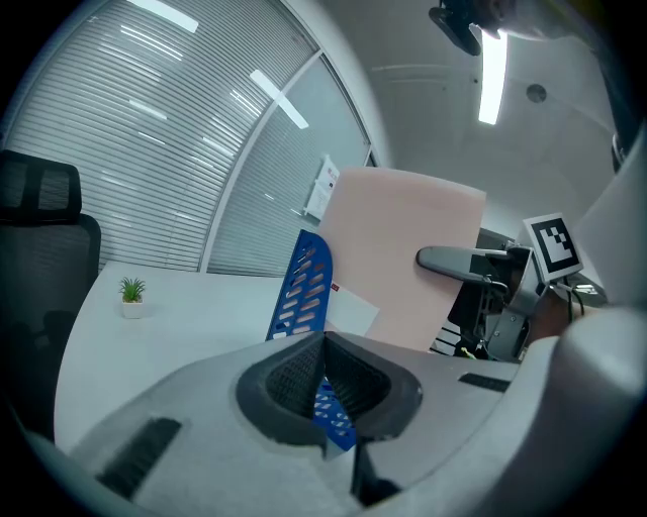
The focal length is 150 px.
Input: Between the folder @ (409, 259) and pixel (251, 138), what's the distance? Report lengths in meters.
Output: Around 0.844 m
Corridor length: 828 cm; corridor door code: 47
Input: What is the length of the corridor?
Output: 828 cm
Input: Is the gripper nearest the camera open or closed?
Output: The gripper looks closed, with its fingertips together around the blue object.
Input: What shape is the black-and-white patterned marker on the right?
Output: The marker is square.
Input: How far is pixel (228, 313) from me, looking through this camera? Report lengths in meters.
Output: Around 0.429 m
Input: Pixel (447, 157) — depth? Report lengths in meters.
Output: Around 1.909 m
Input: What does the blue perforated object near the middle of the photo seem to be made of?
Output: It seems to be made of plastic.
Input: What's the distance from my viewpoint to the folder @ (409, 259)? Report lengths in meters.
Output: Around 0.180 m
